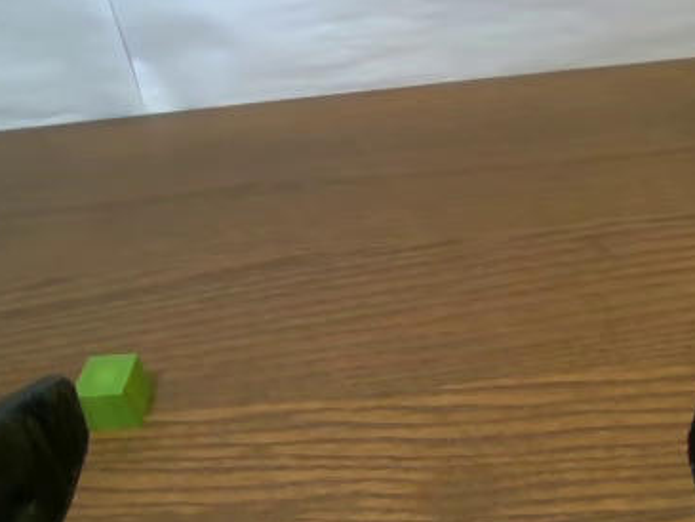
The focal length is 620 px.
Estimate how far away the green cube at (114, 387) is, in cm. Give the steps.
True span: about 3.6 cm
Opposite edges: (111, 355), (119, 429)
Span in the image = sqrt((119 - 111)^2 + (429 - 355)^2) = 74 px
Distance from the camera = focal length * true span / span in the image = 620 * 3.6 / 74 = 30.2 cm
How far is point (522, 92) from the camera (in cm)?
58.3
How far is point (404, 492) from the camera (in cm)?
26.8
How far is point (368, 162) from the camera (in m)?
0.500
